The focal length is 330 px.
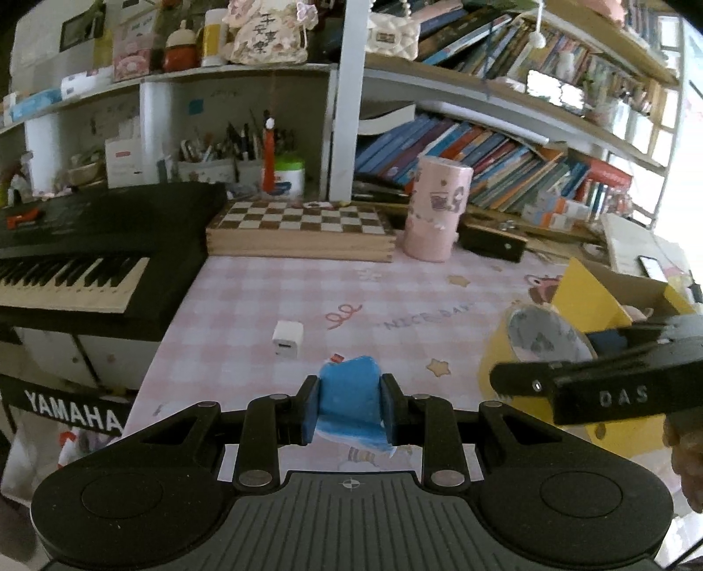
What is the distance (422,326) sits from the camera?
38.4cm

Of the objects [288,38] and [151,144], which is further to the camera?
[151,144]

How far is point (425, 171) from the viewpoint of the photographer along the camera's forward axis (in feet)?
1.505

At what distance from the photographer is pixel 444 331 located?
1.247ft

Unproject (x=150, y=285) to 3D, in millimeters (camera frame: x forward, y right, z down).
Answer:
(362, -258, -22)

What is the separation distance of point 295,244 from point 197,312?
0.179 metres

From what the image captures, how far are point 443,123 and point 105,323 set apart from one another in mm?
694

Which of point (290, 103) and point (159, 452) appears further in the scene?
point (290, 103)

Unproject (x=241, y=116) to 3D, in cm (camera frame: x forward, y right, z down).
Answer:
(70.4, -28.6, -47.5)

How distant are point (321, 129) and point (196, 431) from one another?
0.802 m

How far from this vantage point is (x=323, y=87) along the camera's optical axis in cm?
67.7

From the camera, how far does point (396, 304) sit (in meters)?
0.414

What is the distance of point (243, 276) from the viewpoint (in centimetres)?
43.3

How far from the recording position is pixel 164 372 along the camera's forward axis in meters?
0.278

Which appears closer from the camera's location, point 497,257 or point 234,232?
point 234,232

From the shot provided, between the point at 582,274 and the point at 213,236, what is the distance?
497 millimetres

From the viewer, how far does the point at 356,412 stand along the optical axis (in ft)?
0.423
